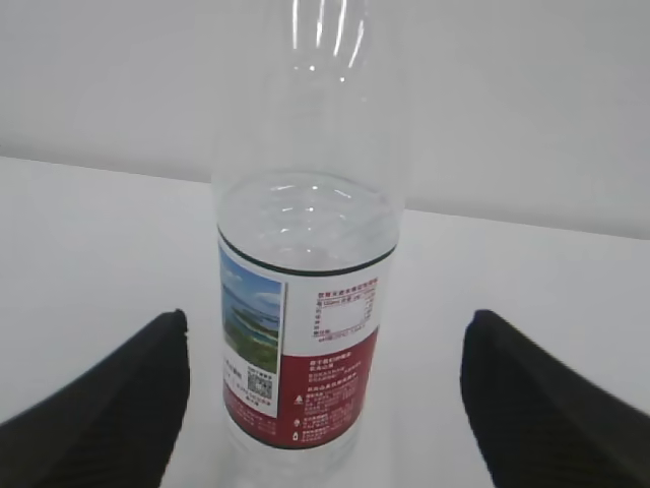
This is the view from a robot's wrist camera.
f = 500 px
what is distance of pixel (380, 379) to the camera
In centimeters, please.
27
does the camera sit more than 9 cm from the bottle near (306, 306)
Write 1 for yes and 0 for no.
1
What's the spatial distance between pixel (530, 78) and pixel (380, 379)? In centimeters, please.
24
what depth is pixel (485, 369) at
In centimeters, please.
10
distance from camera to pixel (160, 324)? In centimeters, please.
10
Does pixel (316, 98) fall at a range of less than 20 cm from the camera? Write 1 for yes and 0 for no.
0
